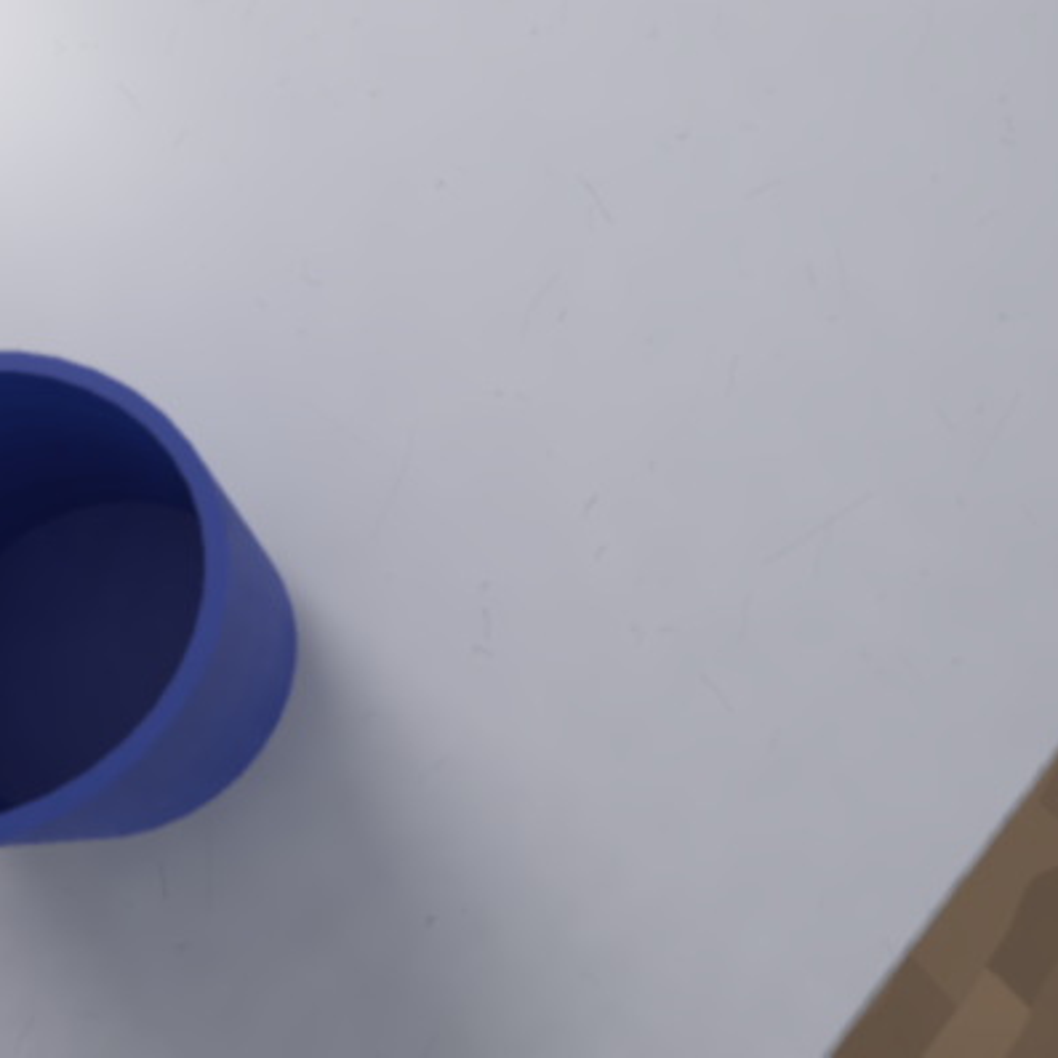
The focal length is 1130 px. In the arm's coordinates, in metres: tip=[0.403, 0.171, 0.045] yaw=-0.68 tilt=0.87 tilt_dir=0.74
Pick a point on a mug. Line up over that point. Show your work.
Mug: at (33, 598)
Going straight down, the gripper lands at: (481, 782)
Offset right in the picture ≈ -0.087 m
Offset up in the picture ≈ 0.034 m
Picture right, in the arm's axes = (cos(yaw), sin(yaw)) = (cos(-0.68), sin(-0.68)) = (0.778, -0.629)
Picture up, in the arm's axes = (-sin(yaw), cos(yaw)) = (0.629, 0.778)
Move = offset right · picture right + offset up · picture up = -0.087 · (0.778, -0.629) + 0.034 · (0.629, 0.778) = (-0.046, 0.081) m
Target = tip + move = (0.403, 0.171) + (-0.046, 0.081) = (0.357, 0.252) m
Length of the move = √((-0.046)² + 0.081²) = 0.093 m
Already lined up (within 0.02 m)? 0.093 ≥ 0.02, so no
